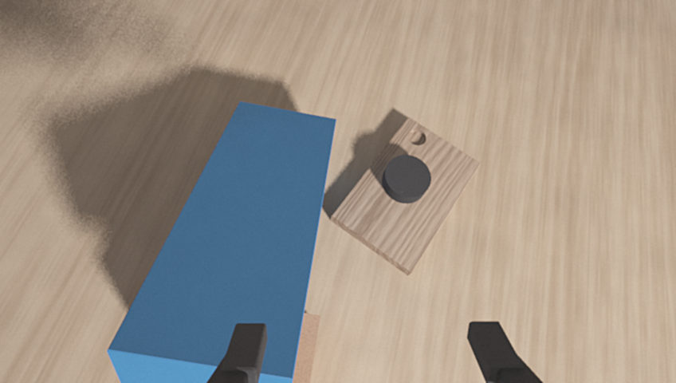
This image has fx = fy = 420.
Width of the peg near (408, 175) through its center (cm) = 4 centimeters
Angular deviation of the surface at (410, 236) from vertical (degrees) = 90°
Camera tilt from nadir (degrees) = 24°
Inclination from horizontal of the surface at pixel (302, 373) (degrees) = 0°
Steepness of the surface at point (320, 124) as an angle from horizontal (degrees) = 25°
